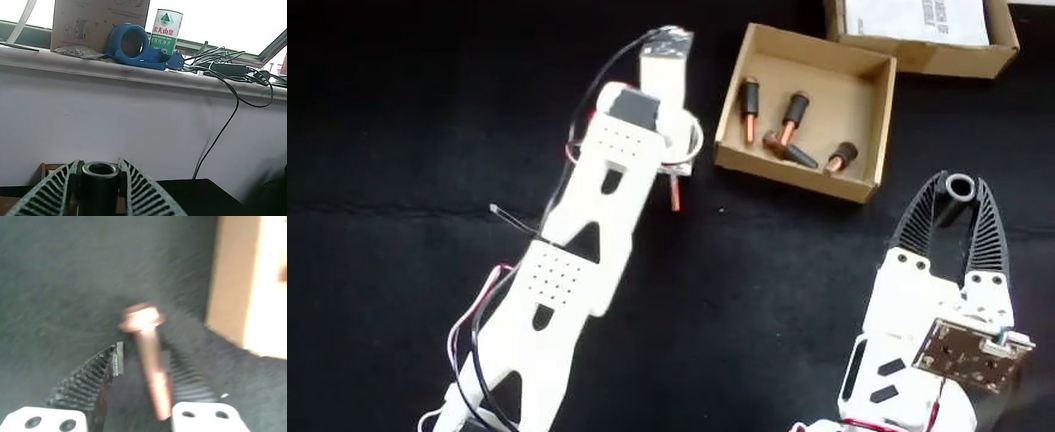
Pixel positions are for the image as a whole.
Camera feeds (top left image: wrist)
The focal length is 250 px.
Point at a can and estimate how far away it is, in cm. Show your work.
Position in the image: (167, 31)
Opposite edges: (153, 28), (178, 34)
Size in pixels = √((178 - 153)² + (34 - 28)²) = 26 px
Physical size ≈ 5.6 cm
Distance = focal length × physical size / size in pixels = 250 × 5.6 / 26 = 53.8 cm
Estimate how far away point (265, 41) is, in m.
1.083
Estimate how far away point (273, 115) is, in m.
0.674
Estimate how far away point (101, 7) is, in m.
0.466
